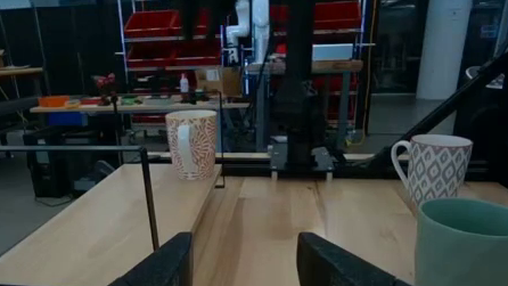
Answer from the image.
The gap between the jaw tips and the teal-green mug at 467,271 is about 29.9cm.
